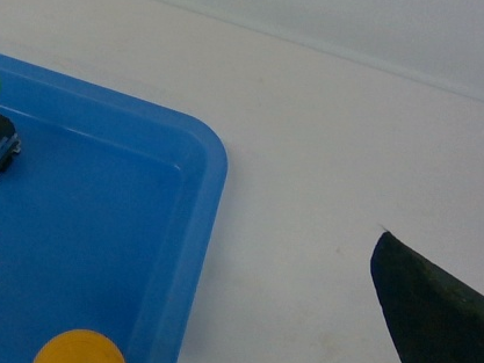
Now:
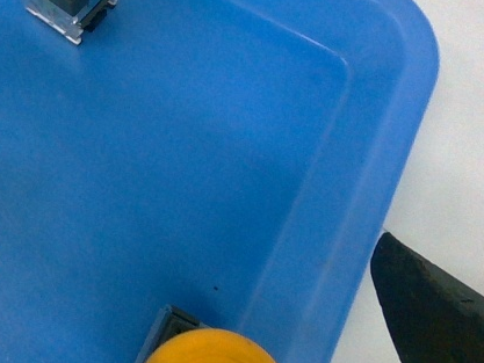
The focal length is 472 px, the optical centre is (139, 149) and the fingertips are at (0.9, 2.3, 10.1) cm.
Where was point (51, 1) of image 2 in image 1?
out of view
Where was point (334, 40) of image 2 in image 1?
[168, 155]
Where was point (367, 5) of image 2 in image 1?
[180, 132]
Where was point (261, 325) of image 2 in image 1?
[135, 353]
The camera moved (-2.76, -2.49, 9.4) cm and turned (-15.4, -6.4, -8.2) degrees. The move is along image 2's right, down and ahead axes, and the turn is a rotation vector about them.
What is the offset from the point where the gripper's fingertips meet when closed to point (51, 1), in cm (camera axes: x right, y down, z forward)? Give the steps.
Same point in image 1: out of view, so can't triangulate
Depth ≈ 18.8 cm
Right of the camera = (x - centre x) × depth / focal length = (51 - 139) × 18.8 / 472 = -3.5 cm
Down from the camera = (y - centre y) × depth / focal length = (1 - 149) × 18.8 / 472 = -5.9 cm
From the fingertips = (right, down, depth) - fingertips = (-3.5, -5.9, 18.8) - (0.9, 2.3, 10.1) = (-4.4, -8.2, 8.7) cm
Between the fingers? no
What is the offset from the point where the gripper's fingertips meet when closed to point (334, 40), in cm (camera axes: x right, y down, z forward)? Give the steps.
Same point in image 1: (168, 155)
Lens distortion: small
With the camera's turn undone = (168, 155) rotated by (15.4, 6.4, 8.2) degrees = (232, 33)
Disparity in x = 232 - 334 = -102 px
Pixels from centre = 232 - 139 = 93 px
Depth = (focal length × move right - pixels from centre × move ahead) / disparity = (472 × (-2.76) - 93 × 9.4) / (-102) = (-1302.72 - 874.2) / (-102) = -2176.92 / (-102) = 21.3 cm
Right of the camera = (x - centre x) × depth / focal length = (334 - 139) × 21.3 / 472 = 8.8 cm
Down from the camera = (y - centre y) × depth / focal length = (40 - 149) × 21.3 / 472 = -4.9 cm
From the fingertips = (right, down, depth) - fingertips = (8.8, -4.9, 21.3) - (0.9, 2.3, 10.1) = (7.9, -7.2, 11.2) cm
Between the fingers? no
